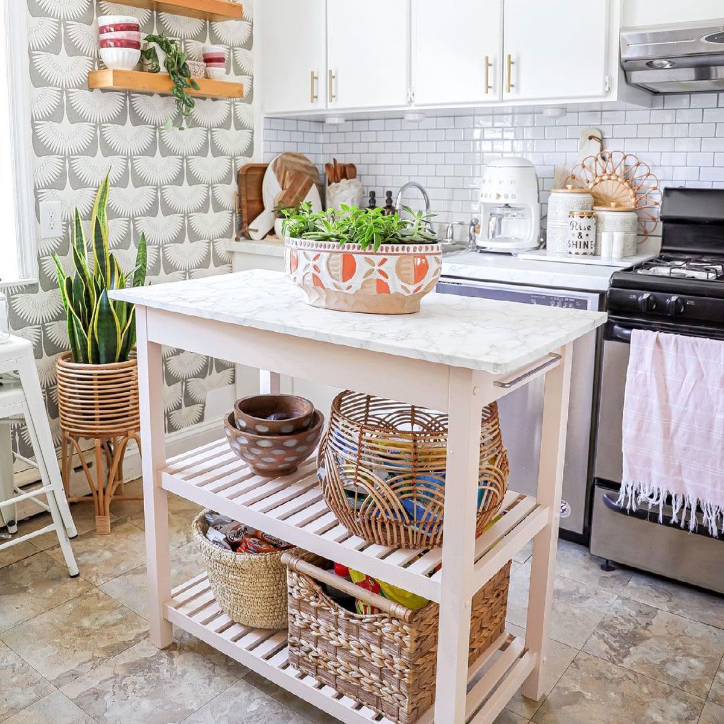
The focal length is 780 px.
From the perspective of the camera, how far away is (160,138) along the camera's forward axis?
129 inches

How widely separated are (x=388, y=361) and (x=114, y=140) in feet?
6.78

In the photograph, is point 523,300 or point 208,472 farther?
point 523,300

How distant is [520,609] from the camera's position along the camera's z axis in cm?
244

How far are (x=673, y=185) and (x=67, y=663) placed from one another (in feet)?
8.84

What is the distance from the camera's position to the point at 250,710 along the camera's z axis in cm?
197

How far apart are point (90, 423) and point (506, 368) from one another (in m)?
1.92

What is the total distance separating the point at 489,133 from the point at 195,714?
2604 millimetres

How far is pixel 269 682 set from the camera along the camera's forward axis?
6.84 feet

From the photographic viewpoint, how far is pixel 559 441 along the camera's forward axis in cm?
184

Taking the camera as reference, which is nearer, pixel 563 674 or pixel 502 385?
pixel 502 385

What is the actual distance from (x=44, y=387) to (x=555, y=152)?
228 cm

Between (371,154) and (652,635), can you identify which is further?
(371,154)

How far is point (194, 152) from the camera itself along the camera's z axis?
3.44 metres

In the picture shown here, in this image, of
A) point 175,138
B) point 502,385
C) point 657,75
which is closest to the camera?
point 502,385

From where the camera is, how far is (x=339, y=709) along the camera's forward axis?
180 centimetres

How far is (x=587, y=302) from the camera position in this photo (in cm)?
262

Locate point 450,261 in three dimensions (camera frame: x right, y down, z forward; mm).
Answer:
(343, -387, 2986)

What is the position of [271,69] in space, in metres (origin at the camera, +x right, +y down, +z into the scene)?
(-0.42, -1.36, 3.60)

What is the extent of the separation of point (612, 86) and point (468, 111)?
0.87 metres

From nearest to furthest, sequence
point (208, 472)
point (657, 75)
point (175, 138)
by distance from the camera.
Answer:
point (208, 472)
point (657, 75)
point (175, 138)

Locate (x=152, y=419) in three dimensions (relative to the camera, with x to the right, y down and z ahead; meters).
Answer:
(-0.55, 0.15, 2.05)

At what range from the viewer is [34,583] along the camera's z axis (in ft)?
8.35
